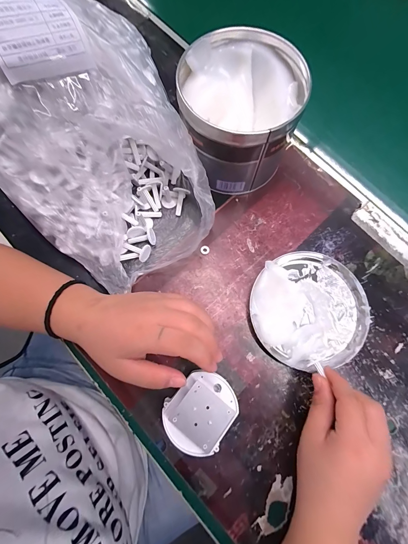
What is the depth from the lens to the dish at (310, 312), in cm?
28.1
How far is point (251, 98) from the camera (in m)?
0.239
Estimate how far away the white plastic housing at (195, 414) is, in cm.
23.5
